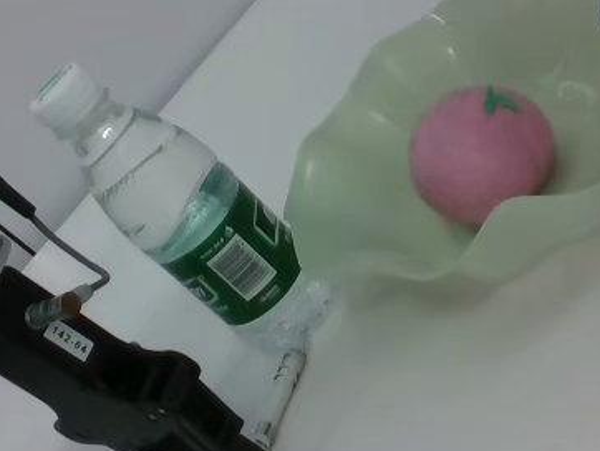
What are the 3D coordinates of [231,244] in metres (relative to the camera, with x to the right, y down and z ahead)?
(-0.033, 0.009, 0.484)

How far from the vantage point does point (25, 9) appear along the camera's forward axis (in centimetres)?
86.5

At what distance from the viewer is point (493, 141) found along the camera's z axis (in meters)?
0.437

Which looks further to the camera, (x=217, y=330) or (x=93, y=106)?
(x=217, y=330)

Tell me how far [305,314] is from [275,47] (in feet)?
1.247

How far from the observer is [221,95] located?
84.8 centimetres

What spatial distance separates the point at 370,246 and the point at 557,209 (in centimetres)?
12.7

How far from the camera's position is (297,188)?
517mm

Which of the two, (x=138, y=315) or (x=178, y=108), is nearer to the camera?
(x=138, y=315)

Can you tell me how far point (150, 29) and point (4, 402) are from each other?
37.4 cm

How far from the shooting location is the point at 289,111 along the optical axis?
0.730 meters

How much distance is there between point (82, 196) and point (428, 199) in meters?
0.530

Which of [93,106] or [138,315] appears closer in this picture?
[93,106]

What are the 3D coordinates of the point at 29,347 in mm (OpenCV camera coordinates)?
(-108, 49, 400)

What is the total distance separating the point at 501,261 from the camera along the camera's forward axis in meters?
0.411

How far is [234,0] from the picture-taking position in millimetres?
952

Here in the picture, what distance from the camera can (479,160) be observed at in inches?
17.15
